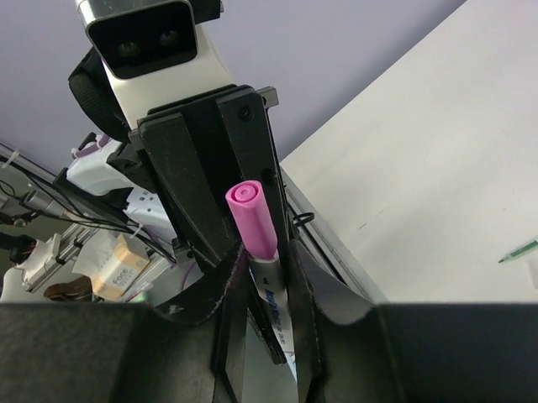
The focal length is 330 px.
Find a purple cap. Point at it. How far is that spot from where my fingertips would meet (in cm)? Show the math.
Where the fingertips would meet: pixel (268, 248), depth ≈ 14.9 cm
Purple cap: pixel (245, 197), depth ≈ 11.3 cm
Forward = object depth - fingertip depth = 11.3 - 14.9 = -3.6 cm
Right of the fingertips ≈ -0.7 cm
Down from the fingertips ≈ -2.2 cm
Distance = √(forward² + right² + down²) = √((-3.6)² + (-0.7)² + (-2.2)²) = 4.3 cm
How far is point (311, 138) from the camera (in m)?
0.730
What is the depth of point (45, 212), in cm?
62.5
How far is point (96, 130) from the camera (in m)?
0.594
